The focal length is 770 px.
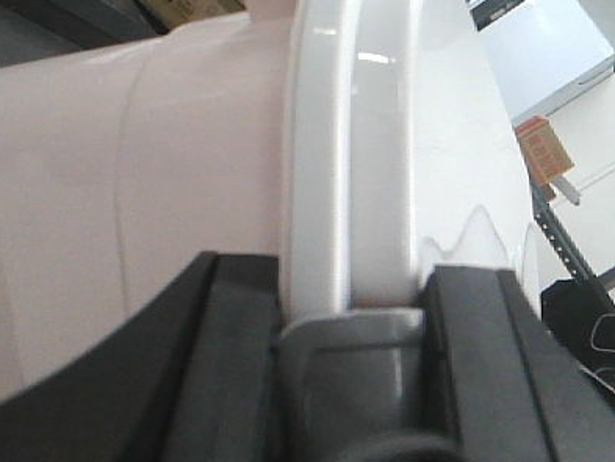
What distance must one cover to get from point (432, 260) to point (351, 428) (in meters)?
0.033

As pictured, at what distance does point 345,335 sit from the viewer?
0.098 metres

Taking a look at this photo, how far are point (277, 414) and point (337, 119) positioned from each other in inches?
1.68

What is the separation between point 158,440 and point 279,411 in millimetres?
20

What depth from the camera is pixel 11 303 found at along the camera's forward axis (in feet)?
0.495

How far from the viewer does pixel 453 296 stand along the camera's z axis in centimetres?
10.1

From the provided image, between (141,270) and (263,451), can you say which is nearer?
(263,451)

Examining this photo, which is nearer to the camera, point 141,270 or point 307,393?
point 307,393

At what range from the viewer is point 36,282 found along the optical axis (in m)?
0.147

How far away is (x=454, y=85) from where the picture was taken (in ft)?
0.534

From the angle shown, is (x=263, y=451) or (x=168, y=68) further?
(x=168, y=68)

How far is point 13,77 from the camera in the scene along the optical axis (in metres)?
0.175

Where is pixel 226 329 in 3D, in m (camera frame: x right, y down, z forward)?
(-0.010, 0.012, 0.096)

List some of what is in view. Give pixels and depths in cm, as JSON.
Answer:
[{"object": "white lid", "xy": [356, 75], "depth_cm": 11.7}]

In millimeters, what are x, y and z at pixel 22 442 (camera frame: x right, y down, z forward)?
(-25, 19, 73)

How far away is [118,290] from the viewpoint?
140 mm

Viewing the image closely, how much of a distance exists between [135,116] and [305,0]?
0.133 ft

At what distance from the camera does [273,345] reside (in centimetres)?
9.6
